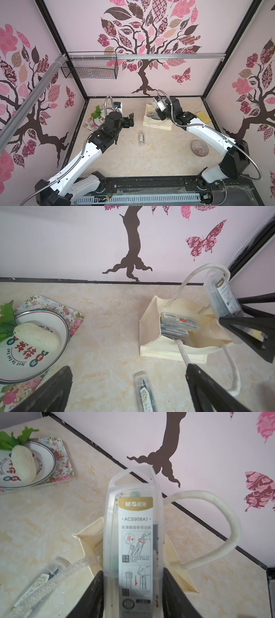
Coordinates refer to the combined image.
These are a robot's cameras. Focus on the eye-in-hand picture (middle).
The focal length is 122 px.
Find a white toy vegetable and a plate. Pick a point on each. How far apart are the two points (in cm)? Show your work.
White toy vegetable: pixel (37, 336), depth ≈ 31.7 cm
Plate: pixel (8, 365), depth ≈ 30.5 cm
Gap across the image ≈ 9.2 cm
Depth gap = 31.7 - 30.5 = 1.2 cm
Straight-line distance = √(gap across the image² + depth gap²) = √(9.2² + 1.2²) = 9.3 cm
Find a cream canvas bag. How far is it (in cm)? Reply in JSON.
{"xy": [168, 351], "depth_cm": 37.4}
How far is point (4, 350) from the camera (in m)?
0.321
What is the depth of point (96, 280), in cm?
59.1
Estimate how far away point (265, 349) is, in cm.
17.4
